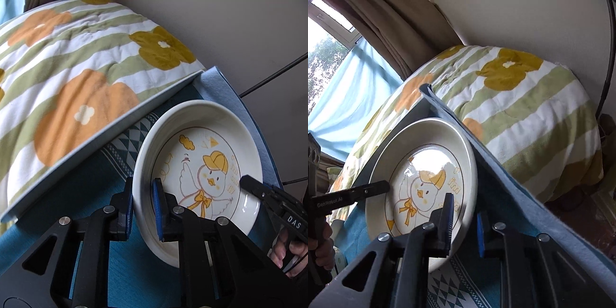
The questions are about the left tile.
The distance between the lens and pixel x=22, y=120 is 234 mm.
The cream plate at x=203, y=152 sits 157 mm from the camera.
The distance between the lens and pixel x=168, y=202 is 87 mm.
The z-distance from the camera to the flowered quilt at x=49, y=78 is 278 mm.
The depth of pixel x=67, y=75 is 304 mm.
